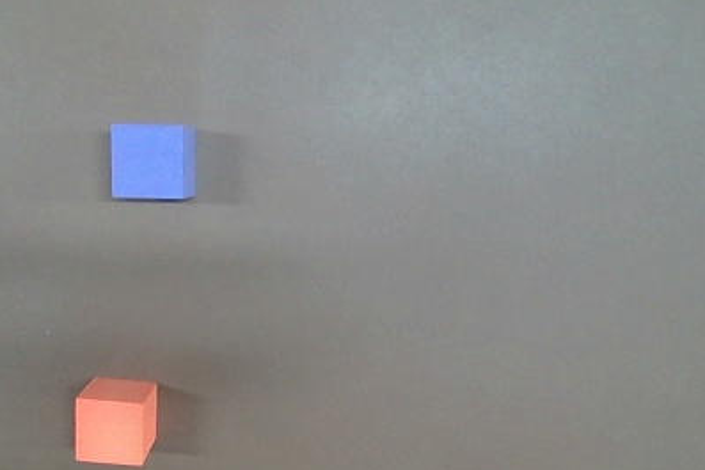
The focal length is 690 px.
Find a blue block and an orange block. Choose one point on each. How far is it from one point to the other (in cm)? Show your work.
Blue block: pixel (151, 156), depth ≈ 55.6 cm
Orange block: pixel (116, 410), depth ≈ 61.2 cm
Difference across the image ≈ 21.9 cm
Depth difference = 61.2 - 55.6 = 5.6 cm
Distance = √(difference across the image² + depth difference²) = √(21.9² + 5.6²) = 22.6 cm
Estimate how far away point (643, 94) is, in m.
0.58
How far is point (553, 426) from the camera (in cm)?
64.7
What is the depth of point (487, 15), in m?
0.58
